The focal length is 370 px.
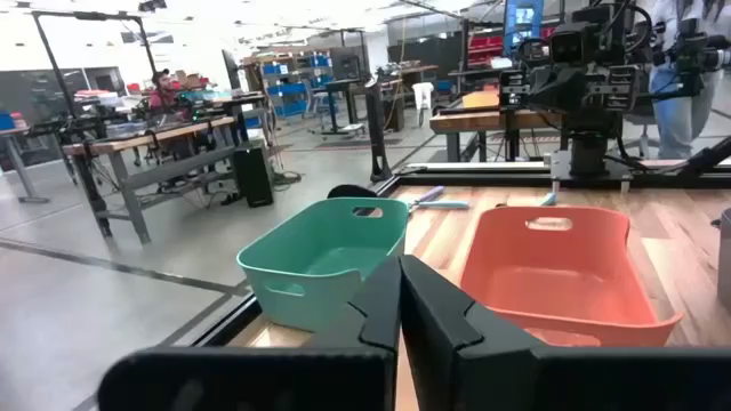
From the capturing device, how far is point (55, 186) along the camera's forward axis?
4.840 metres

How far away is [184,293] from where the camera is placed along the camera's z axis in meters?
2.161

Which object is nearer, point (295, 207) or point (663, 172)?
point (663, 172)

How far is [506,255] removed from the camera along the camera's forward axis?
0.444 metres

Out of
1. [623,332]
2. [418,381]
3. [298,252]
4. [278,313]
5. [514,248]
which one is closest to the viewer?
[418,381]

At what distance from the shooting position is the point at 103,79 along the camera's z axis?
4.153 m

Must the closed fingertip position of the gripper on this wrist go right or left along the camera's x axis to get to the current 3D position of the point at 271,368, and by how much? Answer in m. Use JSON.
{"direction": "left", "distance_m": 0.019}

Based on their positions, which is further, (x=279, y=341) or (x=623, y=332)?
(x=279, y=341)

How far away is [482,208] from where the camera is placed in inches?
25.22

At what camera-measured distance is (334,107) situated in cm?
599.5

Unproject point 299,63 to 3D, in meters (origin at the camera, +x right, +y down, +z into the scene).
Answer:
(-1.004, -2.147, 5.427)

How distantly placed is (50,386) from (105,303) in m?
0.664

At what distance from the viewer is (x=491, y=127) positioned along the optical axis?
5.514ft

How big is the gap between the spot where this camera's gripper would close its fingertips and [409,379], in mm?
239

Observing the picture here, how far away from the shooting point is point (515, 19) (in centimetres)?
271.4

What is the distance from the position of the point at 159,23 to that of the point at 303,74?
190.6 cm

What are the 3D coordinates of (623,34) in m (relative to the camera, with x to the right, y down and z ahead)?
(0.378, -0.259, 0.543)

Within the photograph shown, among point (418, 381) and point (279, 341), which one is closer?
point (418, 381)

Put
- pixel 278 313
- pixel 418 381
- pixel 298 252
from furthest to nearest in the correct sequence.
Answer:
pixel 298 252 → pixel 278 313 → pixel 418 381

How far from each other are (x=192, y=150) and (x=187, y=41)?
193.3cm

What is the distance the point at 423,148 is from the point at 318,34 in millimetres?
2302

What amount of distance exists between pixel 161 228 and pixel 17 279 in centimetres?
99.7

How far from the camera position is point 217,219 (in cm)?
333.6

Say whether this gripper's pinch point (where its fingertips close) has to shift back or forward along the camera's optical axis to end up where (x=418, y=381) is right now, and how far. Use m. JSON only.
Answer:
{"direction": "back", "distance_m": 0.027}

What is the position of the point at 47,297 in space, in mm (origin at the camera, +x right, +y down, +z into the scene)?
(-2053, 564, 2343)

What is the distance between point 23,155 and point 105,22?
198.7 centimetres

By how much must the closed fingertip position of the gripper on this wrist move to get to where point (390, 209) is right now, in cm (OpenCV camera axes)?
(1.9, -1.9, 38.9)
